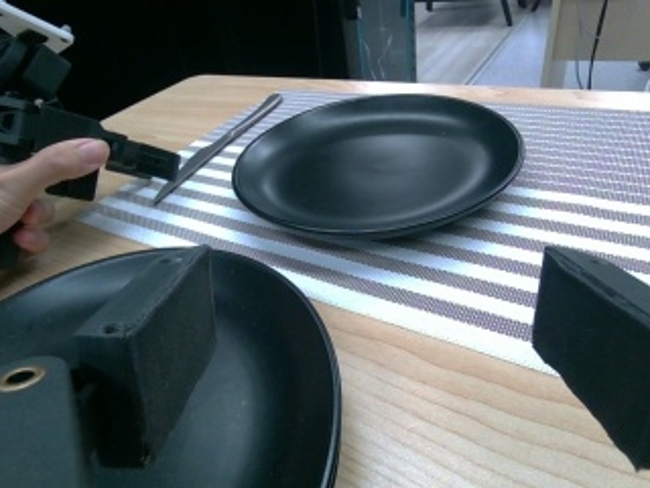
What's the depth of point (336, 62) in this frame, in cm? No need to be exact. 145 cm
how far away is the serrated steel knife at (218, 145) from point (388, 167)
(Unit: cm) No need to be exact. 19 cm
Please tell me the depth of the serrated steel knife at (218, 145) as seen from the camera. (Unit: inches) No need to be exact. 17 in
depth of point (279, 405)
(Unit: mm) 177 mm
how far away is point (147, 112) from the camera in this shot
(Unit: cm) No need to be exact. 56 cm
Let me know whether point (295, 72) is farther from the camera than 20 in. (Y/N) Y
